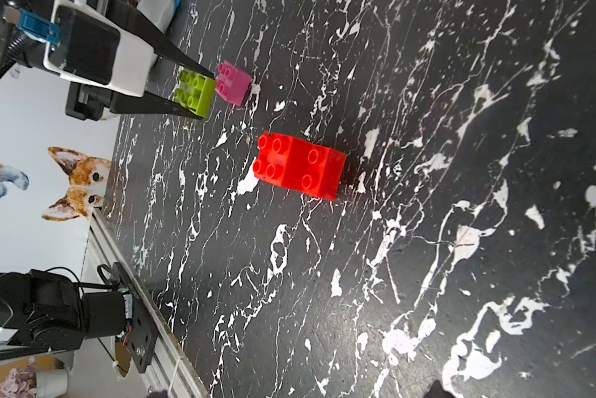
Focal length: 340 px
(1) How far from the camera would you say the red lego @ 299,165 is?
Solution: Roughly 22.8 cm
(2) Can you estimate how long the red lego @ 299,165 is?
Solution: Roughly 5.8 cm
